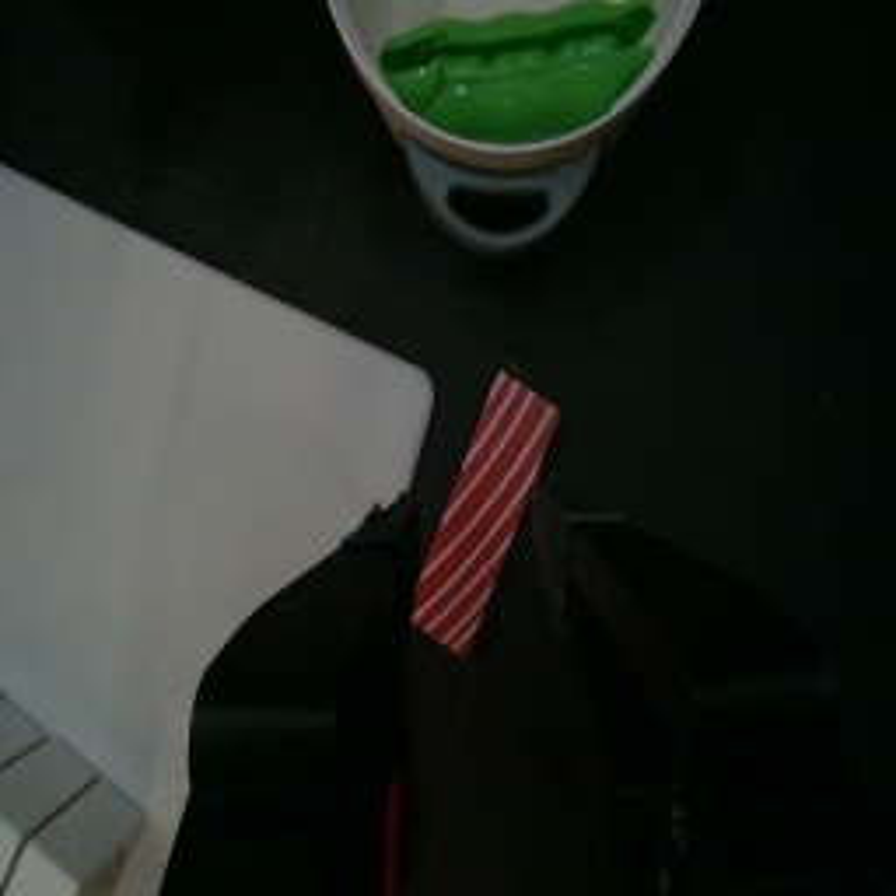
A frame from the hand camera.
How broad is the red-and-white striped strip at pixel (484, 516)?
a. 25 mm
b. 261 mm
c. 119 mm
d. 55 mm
a
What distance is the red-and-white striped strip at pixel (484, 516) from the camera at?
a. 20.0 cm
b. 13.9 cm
a
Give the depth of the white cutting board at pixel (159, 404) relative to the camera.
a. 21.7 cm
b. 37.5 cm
a
